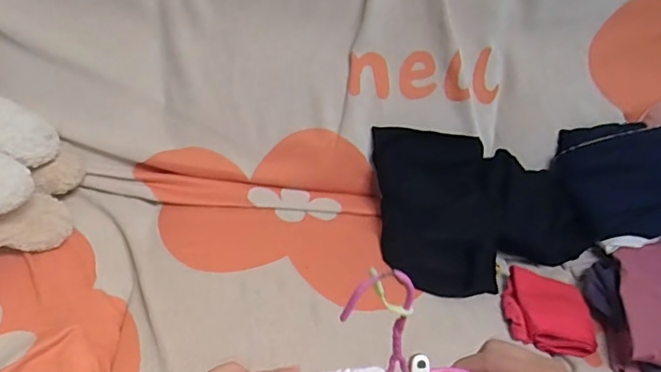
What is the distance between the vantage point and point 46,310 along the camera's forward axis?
66.5 centimetres

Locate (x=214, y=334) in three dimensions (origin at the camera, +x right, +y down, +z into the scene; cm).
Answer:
(-16.3, 20.8, 67.4)

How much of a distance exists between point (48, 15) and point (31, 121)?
0.20 m

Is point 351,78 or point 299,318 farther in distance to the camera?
point 351,78

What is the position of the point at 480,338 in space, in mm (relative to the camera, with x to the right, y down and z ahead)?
(222, 230, 769)

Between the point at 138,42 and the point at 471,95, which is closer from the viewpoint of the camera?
the point at 138,42

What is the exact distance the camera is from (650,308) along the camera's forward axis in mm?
736

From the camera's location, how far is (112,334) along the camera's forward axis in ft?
2.21

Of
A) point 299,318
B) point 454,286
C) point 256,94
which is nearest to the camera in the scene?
point 299,318

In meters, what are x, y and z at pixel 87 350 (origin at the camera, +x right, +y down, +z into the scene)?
(-0.331, 0.224, 0.638)

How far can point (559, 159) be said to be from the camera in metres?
1.02

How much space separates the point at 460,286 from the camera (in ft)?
2.71

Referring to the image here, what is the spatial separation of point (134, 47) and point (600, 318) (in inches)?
35.39

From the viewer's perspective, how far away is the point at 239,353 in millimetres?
671

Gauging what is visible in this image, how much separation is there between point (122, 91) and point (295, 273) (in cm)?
46.9

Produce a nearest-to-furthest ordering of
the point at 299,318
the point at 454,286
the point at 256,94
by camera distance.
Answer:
the point at 299,318, the point at 454,286, the point at 256,94

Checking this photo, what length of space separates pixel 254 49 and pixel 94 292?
0.51m

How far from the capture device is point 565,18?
1023mm

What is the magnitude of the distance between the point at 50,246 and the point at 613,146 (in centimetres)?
98.3

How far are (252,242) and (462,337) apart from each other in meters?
0.38

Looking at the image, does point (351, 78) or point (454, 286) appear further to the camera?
point (351, 78)

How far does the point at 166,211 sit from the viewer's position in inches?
35.26

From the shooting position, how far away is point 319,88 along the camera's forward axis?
940 mm
